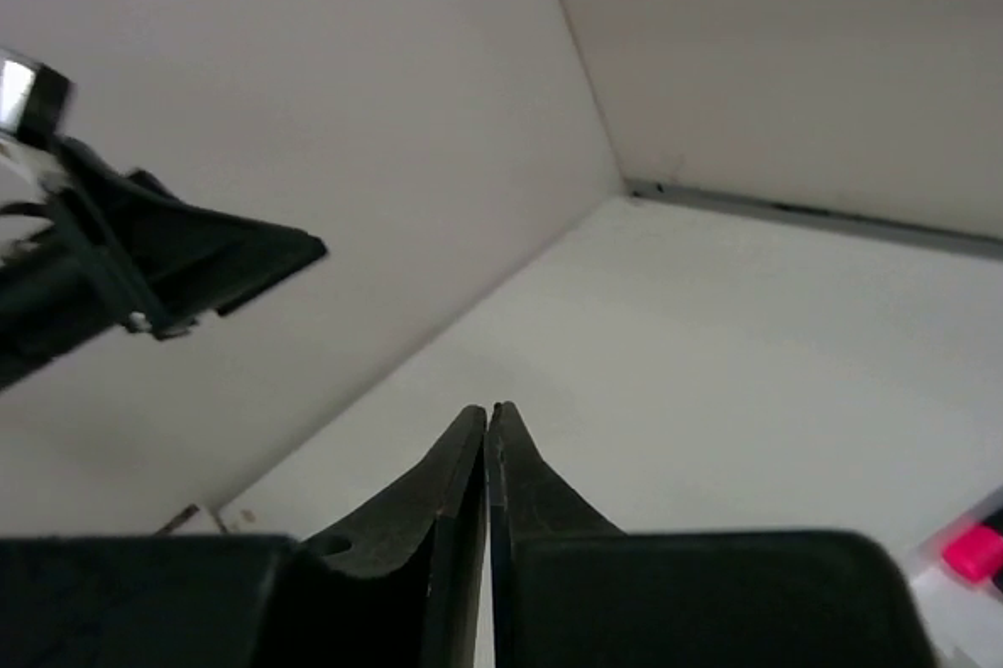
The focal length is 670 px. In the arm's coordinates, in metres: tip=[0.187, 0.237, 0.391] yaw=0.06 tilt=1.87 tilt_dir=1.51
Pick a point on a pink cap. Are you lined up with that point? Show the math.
Pink cap: pixel (978, 553)
Spot straight below the gripper: below the image
Gap right in the image ≈ 0.188 m
Gap up in the image ≈ 0.163 m
Image right, in the arm's axes = (cos(yaw), sin(yaw)) = (cos(0.06), sin(0.06)) = (0.998, 0.060)
Image up, in the arm's axes = (-sin(yaw), cos(yaw)) = (-0.060, 0.998)
Move = gap right × image right + gap up × image up = 0.188 × (0.998, 0.060) + 0.163 × (-0.060, 0.998) = (0.178, 0.174) m
Target = tip + move = (0.187, 0.237) + (0.178, 0.174) = (0.365, 0.411) m
Distance to move = √(0.178² + 0.174²) = 0.249 m
Lined up (within 0.02 m)? 0.249 ≥ 0.02, so no
